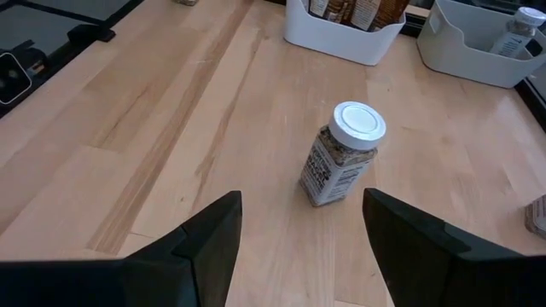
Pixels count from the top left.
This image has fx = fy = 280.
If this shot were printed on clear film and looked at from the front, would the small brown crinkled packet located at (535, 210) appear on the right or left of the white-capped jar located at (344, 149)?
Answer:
right
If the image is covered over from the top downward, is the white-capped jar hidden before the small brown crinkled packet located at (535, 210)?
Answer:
yes
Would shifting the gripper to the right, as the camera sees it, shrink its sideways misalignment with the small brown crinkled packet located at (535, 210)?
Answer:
yes
